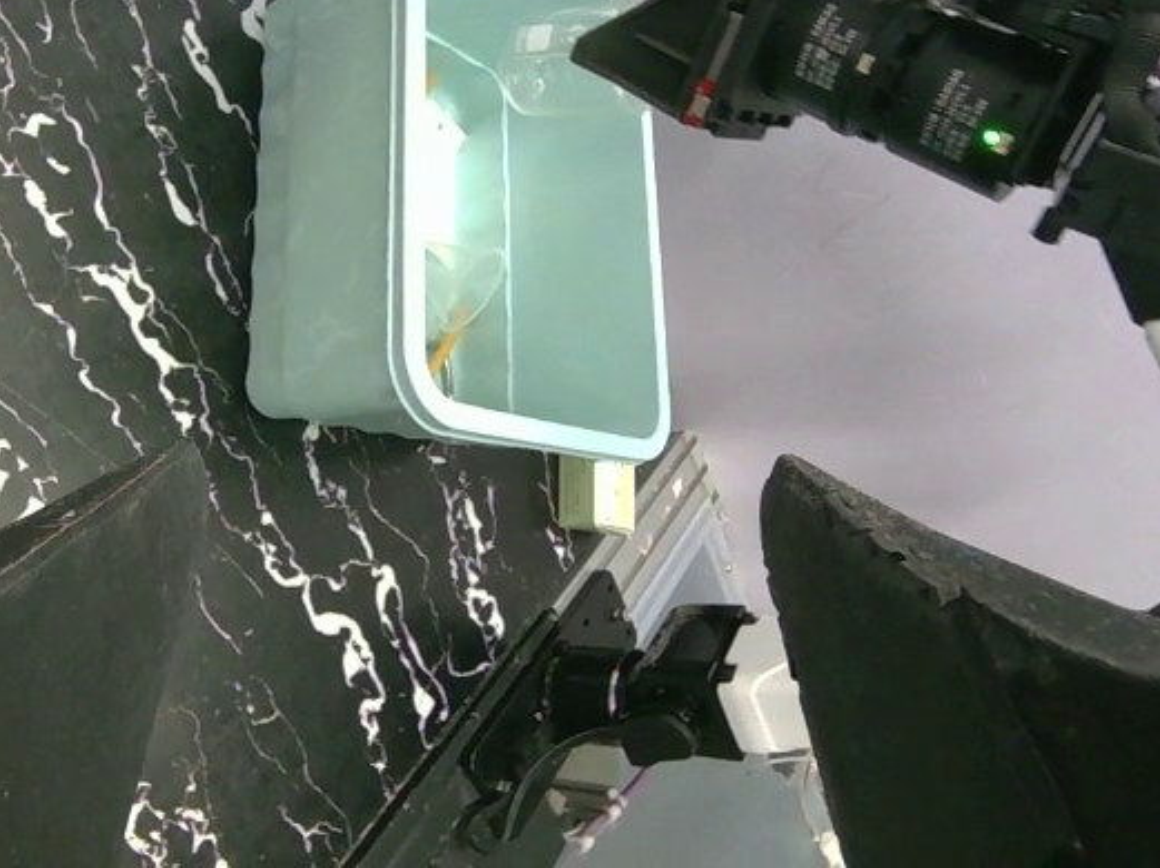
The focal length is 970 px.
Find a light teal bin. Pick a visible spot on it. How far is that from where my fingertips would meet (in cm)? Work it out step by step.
Where the fingertips would meet: pixel (475, 458), depth ≈ 14.9 cm
Light teal bin: pixel (406, 223), depth ≈ 40.7 cm
Forward = object depth - fingertip depth = 40.7 - 14.9 = 25.8 cm
Right of the fingertips ≈ -3.3 cm
Down from the fingertips ≈ -6.8 cm
Distance = √(forward² + right² + down²) = √(25.8² + (-3.3)² + (-6.8)²) = 26.9 cm
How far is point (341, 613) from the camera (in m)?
0.53
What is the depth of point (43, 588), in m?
0.10
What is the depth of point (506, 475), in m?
0.66
